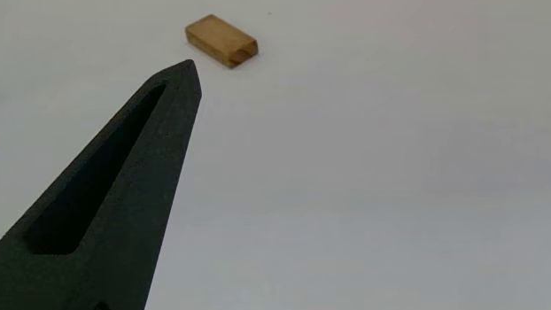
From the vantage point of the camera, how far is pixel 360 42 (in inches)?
17.72

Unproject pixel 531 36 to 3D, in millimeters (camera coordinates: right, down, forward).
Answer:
(208, -95, 432)

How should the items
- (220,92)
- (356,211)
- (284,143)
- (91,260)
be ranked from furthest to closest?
(220,92) > (284,143) > (356,211) > (91,260)

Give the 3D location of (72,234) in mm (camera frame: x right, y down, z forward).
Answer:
(-30, 12, 92)

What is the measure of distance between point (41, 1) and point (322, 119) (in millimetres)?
318

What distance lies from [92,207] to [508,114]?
33.3 centimetres

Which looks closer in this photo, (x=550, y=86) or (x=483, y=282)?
(x=483, y=282)

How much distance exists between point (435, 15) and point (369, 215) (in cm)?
22.9

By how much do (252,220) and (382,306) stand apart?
0.294ft

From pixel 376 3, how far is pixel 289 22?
0.080 m

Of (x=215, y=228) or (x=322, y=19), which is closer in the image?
(x=215, y=228)

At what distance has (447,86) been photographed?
0.399 meters

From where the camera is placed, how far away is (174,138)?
0.115 metres

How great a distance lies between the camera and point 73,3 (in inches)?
21.45

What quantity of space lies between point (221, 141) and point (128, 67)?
122 mm

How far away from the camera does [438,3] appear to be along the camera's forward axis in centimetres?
48.4

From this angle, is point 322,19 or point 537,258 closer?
point 537,258

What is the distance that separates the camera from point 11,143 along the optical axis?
1.336 feet

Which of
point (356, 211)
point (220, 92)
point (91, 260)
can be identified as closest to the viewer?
point (91, 260)

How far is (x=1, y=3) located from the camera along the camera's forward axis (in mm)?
557

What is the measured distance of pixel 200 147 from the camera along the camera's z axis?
382mm

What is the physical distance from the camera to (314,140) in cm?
37.5

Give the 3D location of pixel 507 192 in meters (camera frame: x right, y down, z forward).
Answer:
(0.136, 0.023, 0.322)
